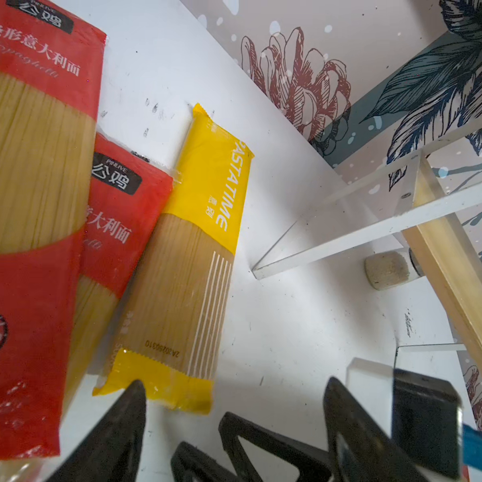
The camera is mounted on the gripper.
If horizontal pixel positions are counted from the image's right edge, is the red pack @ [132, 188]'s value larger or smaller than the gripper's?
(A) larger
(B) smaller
A
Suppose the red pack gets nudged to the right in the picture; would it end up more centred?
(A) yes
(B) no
A
